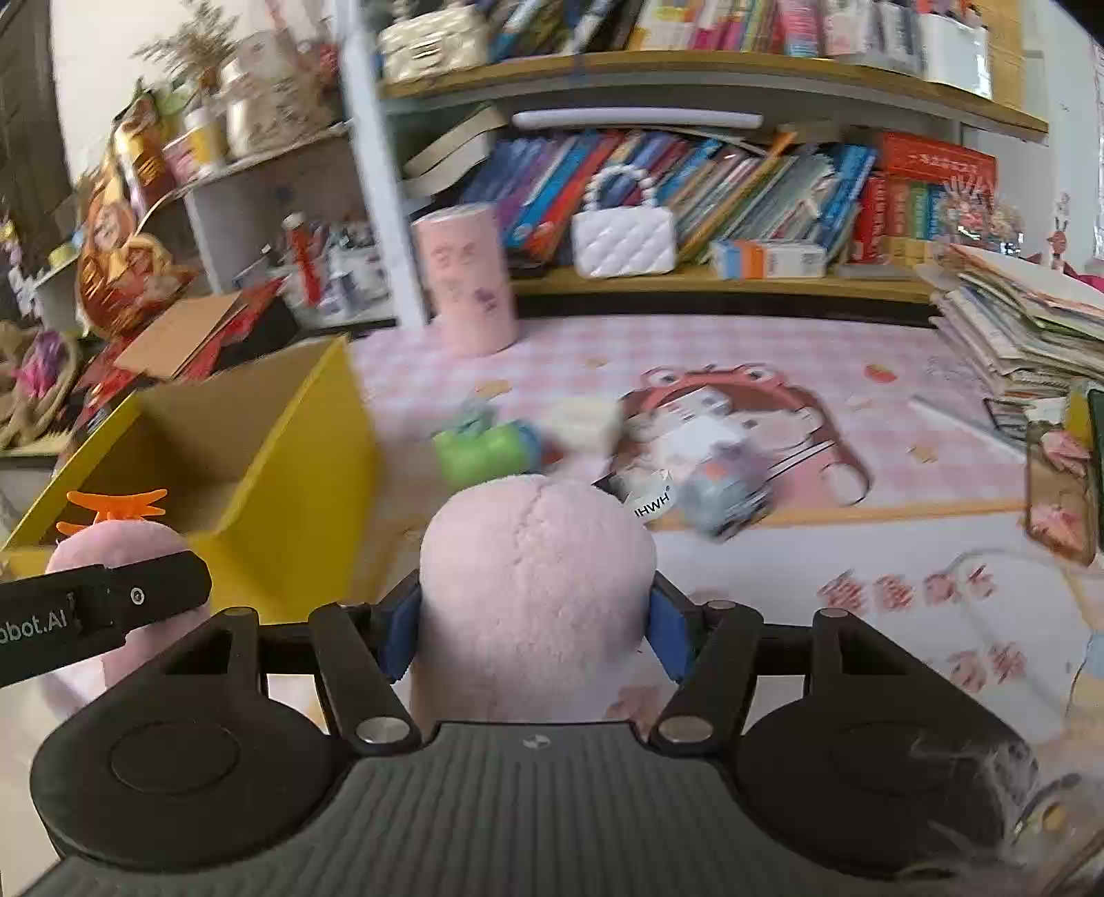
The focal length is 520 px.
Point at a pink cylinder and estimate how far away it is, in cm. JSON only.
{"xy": [461, 253], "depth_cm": 50.7}
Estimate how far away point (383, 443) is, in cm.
46.0
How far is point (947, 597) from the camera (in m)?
0.24
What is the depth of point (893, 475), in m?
0.33
